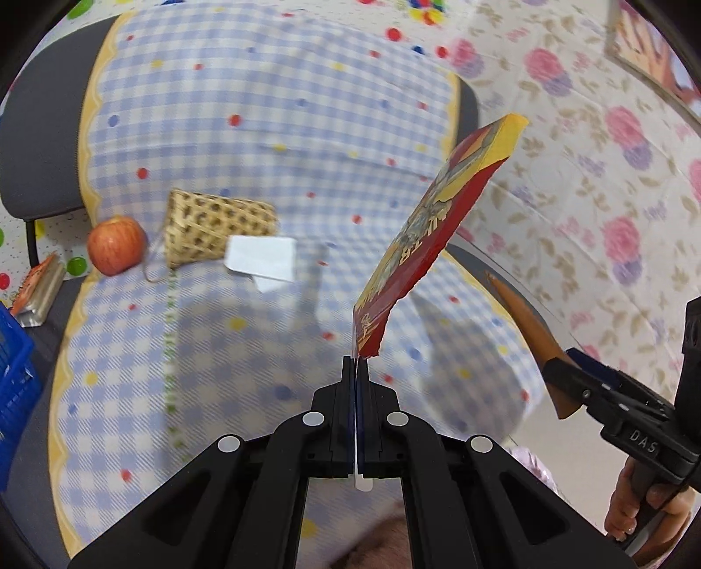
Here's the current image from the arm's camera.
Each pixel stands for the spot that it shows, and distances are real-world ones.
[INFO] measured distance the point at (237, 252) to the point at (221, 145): 0.141 metres
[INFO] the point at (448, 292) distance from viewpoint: 0.377 metres
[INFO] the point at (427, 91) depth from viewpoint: 0.347 metres
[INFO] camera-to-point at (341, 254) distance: 0.373 metres
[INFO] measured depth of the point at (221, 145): 0.252 metres
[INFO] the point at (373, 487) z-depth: 0.146 metres
